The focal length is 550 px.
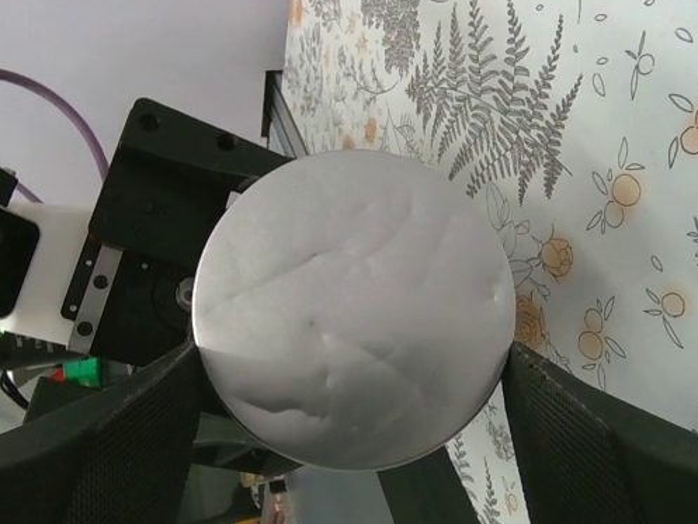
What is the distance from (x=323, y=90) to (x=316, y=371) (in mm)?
427

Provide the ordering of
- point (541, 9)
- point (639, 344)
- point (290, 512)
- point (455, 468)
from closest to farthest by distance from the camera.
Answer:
point (639, 344) < point (541, 9) < point (455, 468) < point (290, 512)

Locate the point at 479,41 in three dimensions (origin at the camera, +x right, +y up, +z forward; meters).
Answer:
(0.064, 0.108, 0.272)

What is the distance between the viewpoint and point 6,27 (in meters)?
0.597

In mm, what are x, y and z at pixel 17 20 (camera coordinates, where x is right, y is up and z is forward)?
(-352, 257, 596)

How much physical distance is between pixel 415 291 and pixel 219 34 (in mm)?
617

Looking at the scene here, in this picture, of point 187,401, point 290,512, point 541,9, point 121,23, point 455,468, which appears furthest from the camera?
point 290,512

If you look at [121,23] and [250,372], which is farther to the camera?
[121,23]

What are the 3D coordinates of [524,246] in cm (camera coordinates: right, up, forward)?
(7.9, 0.7, 24.7)

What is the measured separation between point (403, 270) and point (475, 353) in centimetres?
2.8

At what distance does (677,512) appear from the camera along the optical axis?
6.5cm

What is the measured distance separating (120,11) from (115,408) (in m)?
0.640

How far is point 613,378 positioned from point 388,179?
0.397 feet

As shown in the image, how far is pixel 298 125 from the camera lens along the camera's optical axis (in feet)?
2.006

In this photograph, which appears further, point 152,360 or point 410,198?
point 152,360

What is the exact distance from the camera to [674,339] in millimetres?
175

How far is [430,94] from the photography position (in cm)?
32.3

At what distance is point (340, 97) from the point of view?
0.473 meters

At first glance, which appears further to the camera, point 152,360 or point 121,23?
point 121,23

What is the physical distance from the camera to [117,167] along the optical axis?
23.0cm

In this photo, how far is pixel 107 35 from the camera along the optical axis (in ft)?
2.071

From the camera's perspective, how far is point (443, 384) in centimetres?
13.7

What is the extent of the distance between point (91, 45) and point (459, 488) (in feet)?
1.995
